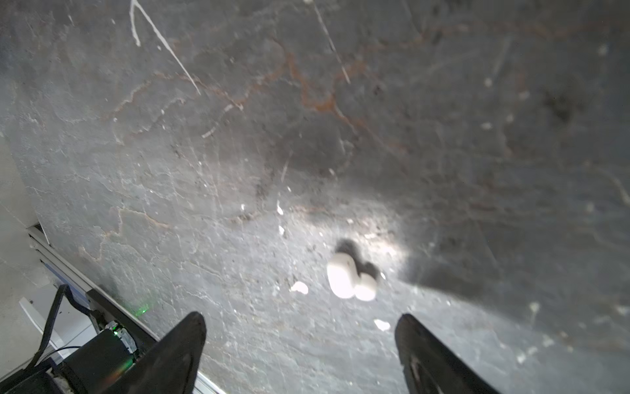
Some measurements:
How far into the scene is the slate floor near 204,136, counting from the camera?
14.0 cm.
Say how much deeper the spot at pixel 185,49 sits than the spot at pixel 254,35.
2.0 cm.
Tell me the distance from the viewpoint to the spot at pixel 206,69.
12.2 cm.
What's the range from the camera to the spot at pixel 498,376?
10.4 cm.
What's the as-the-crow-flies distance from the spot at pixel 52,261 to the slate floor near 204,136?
51.6 cm.
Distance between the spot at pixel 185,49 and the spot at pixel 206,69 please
1.8 cm.
